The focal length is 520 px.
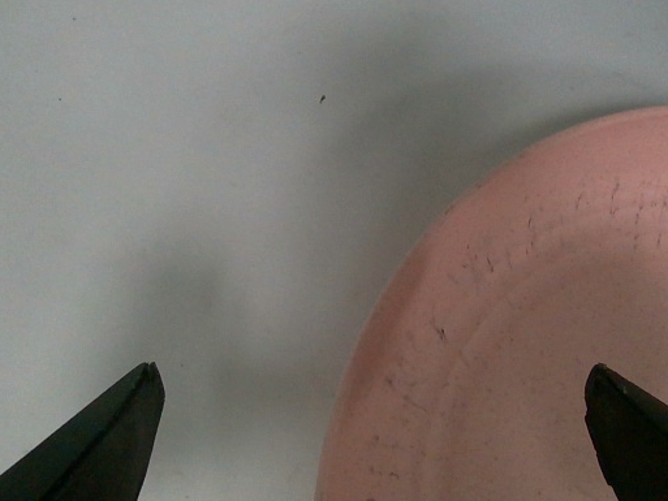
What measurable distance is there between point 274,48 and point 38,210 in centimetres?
9.1

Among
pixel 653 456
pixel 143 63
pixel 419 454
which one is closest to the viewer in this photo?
pixel 653 456

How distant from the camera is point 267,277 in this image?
156 millimetres

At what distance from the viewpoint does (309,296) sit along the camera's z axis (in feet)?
0.51

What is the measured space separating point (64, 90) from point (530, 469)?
0.18 meters

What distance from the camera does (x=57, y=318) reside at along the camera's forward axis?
14.7 cm

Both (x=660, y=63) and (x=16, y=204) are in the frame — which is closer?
(x=16, y=204)

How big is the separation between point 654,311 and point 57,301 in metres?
0.18

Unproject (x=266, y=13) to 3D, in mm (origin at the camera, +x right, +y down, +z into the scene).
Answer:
(-23, -81, 178)

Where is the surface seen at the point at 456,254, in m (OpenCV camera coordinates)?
(0.033, 0.001, 0.141)

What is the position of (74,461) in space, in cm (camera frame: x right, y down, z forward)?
(-3.6, 2.9, 7.0)

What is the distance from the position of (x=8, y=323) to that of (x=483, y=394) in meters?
0.14

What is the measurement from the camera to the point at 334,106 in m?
0.17

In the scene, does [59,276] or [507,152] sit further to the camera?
[507,152]

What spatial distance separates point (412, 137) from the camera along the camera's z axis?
0.560ft

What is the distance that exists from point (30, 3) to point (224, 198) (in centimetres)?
9.6

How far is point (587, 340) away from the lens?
0.510ft

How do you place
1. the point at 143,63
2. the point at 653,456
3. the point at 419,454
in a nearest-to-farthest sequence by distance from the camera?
the point at 653,456
the point at 419,454
the point at 143,63

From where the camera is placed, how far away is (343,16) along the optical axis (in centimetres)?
18.0

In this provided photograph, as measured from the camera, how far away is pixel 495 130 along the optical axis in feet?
0.57

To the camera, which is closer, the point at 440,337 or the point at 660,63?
the point at 440,337

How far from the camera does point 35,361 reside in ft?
0.47

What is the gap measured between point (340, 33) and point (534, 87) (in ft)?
0.23
